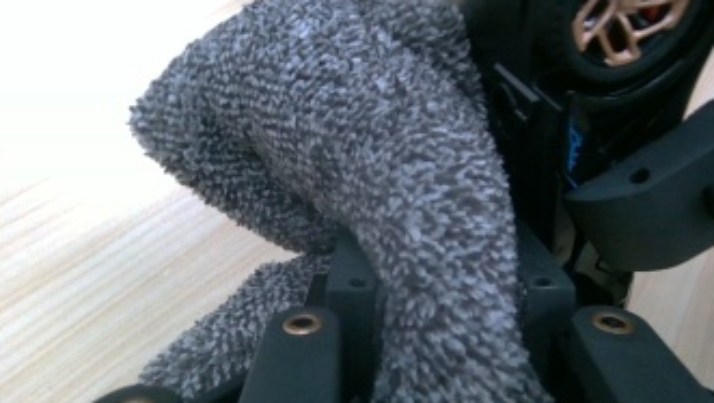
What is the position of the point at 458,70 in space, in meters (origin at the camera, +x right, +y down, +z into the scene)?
(0.019, -0.025, 0.088)

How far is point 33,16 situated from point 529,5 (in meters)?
0.341

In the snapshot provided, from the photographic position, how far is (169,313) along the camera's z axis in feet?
0.612

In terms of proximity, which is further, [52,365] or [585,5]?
[52,365]

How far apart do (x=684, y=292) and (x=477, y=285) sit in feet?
0.620

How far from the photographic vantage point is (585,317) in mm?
68

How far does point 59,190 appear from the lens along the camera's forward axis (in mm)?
224

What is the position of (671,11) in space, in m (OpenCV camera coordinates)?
(0.054, -0.033, 0.078)

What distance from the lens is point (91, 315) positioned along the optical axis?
18.5cm

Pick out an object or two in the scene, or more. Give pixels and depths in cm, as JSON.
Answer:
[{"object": "cloth", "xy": [361, 145], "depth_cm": 8.1}]

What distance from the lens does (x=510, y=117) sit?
0.093 meters

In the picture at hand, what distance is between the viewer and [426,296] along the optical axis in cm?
6.8

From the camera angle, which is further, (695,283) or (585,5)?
(695,283)

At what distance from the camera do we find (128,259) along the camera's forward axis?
20.1 centimetres

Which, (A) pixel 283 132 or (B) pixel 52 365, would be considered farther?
(B) pixel 52 365

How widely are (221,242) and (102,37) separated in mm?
181

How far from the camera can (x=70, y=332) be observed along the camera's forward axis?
180 mm

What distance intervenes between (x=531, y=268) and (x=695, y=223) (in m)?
0.028
